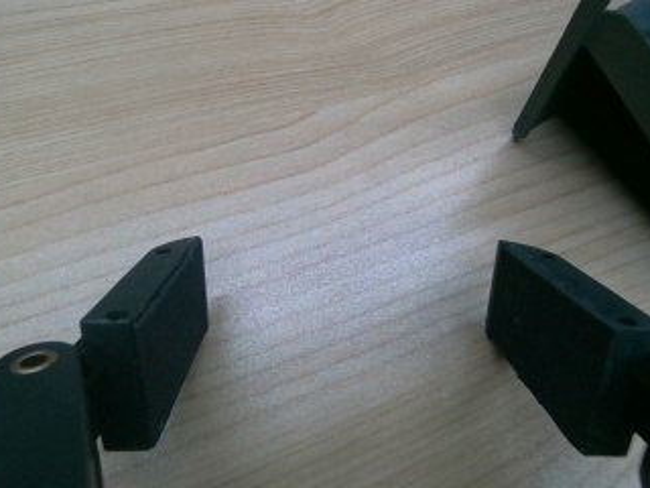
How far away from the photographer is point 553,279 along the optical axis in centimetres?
7.5

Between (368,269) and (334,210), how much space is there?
0.020 metres

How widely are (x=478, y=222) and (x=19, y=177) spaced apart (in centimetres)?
13.3

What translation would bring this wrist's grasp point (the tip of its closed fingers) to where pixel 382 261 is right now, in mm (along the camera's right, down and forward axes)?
(10, -3, 4)

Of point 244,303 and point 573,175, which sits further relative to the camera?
point 573,175

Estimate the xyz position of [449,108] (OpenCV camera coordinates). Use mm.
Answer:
(40, -44, 145)

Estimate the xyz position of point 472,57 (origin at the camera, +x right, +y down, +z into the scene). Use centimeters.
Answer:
(5.2, -6.6, 15.8)

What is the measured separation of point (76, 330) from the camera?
10.4 cm

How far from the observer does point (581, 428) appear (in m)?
0.067

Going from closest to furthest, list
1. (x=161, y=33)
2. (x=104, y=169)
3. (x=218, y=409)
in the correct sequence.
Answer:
(x=218, y=409), (x=104, y=169), (x=161, y=33)

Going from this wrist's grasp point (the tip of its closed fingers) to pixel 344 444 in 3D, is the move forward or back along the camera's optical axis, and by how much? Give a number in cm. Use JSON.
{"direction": "back", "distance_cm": 1.8}

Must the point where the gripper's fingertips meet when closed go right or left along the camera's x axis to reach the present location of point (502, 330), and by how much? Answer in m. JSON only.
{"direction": "right", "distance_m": 0.031}

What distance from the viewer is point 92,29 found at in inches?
6.17

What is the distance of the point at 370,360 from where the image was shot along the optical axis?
0.344 ft

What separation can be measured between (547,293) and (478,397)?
0.039 meters

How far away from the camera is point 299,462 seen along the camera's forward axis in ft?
0.308

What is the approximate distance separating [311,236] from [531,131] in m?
0.079

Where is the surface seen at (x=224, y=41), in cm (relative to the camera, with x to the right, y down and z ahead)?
(-3.6, -7.2, 15.6)

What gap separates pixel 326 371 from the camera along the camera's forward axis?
0.339 ft

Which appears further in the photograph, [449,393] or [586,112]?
[586,112]

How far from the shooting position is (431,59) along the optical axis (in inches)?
6.14

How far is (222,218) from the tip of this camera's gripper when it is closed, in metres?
0.037

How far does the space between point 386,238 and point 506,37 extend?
0.099m

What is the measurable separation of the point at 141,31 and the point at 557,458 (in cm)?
18.1

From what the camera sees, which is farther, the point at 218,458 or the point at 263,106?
the point at 263,106

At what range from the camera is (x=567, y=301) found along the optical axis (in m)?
0.070

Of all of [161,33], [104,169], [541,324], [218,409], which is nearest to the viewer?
[541,324]
